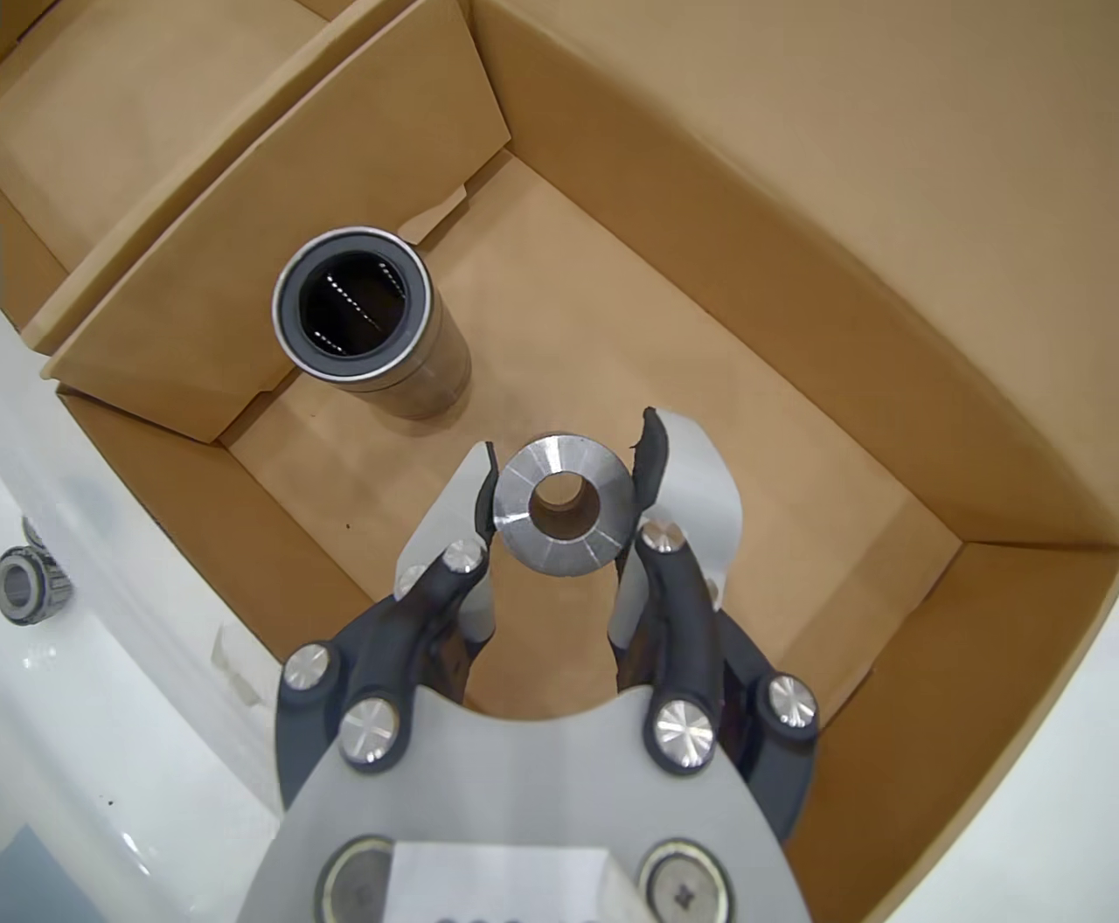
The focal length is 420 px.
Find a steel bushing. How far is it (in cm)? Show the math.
Pixel: (603, 523)
Opposite edges: (565, 434), (565, 576)
Size in the image = 576 - 434 = 142 px
True size: about 3.7 cm
Depth = focal length * true size / size in the image = 420 * 3.7 / 142 = 10.9 cm
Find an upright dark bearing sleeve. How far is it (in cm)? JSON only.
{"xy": [418, 380], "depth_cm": 14.4}
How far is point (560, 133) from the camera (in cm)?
16.6
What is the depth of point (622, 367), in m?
0.19
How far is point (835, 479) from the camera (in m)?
0.18
